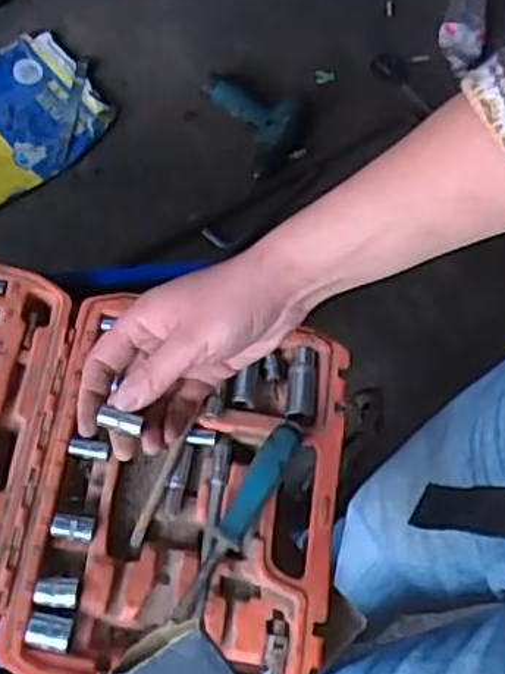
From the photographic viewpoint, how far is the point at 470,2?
5.056 ft

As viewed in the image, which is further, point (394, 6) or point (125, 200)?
point (394, 6)

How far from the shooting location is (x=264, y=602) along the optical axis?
525 mm

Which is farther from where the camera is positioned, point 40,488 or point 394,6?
point 394,6

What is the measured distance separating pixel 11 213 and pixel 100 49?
1.068ft

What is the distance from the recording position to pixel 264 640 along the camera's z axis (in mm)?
517

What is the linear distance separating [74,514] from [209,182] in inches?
36.15

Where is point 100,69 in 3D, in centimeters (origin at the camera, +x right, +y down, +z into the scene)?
(-25.4, -44.5, 134.2)

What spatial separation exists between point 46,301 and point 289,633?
262 mm

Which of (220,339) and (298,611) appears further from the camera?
(298,611)

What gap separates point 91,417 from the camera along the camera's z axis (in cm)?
47.7

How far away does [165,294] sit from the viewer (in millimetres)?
469

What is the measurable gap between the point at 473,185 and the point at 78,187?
987 mm

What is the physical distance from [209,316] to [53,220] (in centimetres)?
92.1

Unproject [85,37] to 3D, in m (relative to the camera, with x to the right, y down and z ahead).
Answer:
(-0.280, -0.503, 1.347)

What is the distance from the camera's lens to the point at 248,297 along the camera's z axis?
0.45 metres

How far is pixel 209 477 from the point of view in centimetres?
54.6

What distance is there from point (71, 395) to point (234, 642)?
7.11 inches

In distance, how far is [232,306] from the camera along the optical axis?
1.471ft

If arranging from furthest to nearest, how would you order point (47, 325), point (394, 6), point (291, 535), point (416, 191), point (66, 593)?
point (394, 6)
point (291, 535)
point (47, 325)
point (66, 593)
point (416, 191)

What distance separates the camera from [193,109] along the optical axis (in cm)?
137.0

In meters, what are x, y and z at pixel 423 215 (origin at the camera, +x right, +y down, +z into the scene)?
(0.086, -0.062, 0.419)

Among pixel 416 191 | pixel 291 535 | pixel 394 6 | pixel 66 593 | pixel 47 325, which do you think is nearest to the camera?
pixel 416 191
